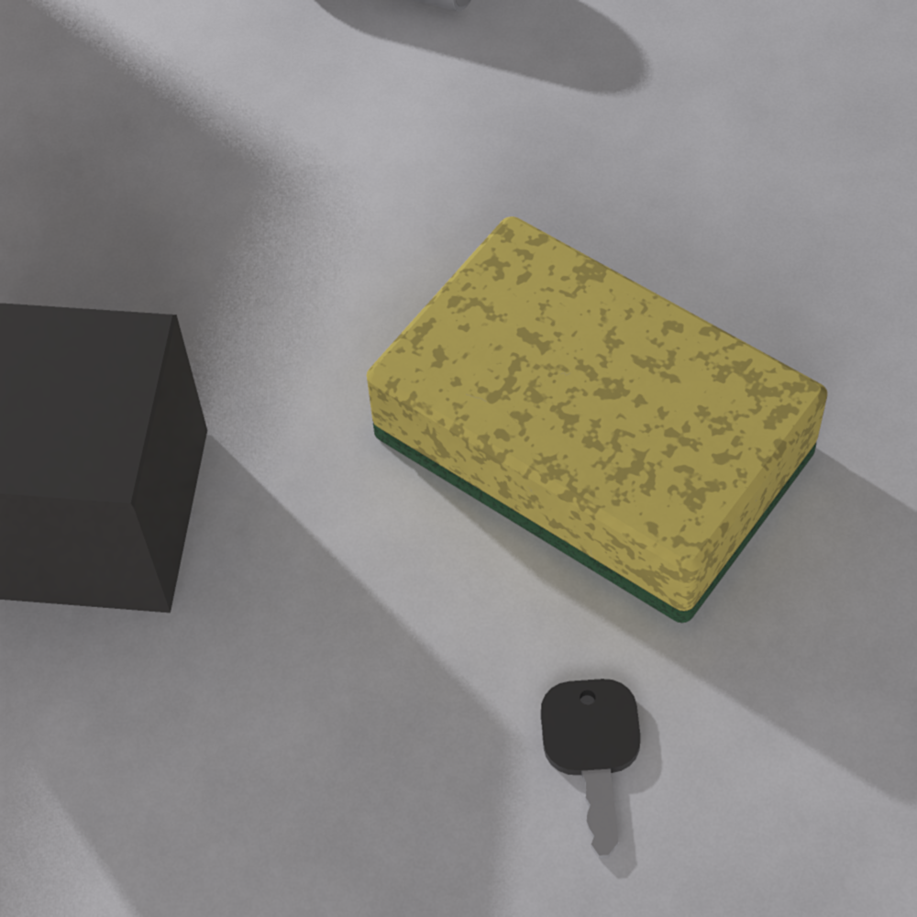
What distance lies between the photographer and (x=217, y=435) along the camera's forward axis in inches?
21.41

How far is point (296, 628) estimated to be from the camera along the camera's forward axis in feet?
1.679

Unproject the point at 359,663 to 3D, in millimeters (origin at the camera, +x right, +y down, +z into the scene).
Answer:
(-26, 53, 506)

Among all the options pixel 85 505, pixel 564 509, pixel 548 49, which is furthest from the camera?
pixel 548 49

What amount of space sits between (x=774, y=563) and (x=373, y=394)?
0.114 meters

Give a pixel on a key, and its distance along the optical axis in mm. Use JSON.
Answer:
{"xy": [592, 745], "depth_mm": 488}

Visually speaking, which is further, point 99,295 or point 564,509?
point 99,295

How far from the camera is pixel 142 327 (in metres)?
0.495

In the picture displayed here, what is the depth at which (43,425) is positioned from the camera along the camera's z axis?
0.480 m

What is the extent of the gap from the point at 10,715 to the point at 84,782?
1.10 inches

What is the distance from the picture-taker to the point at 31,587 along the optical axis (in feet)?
1.673

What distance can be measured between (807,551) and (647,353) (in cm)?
6.7

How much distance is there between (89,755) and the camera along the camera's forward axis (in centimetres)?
49.5

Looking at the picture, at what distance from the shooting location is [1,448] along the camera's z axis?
1.565ft

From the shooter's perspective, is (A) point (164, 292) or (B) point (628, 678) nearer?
(B) point (628, 678)

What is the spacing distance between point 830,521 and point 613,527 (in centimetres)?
6.8

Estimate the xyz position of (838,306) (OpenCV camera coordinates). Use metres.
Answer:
(0.108, -0.043, 0.559)

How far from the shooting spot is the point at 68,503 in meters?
0.470
